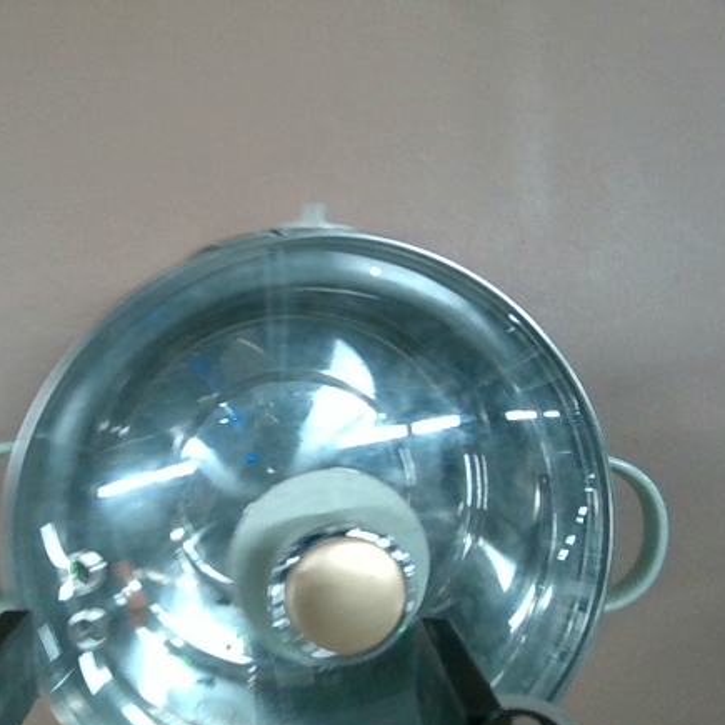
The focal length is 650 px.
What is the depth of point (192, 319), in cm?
25.6
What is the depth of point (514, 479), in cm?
28.1
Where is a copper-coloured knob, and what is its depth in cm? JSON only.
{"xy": [344, 594], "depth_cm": 19.3}
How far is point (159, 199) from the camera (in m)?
0.371
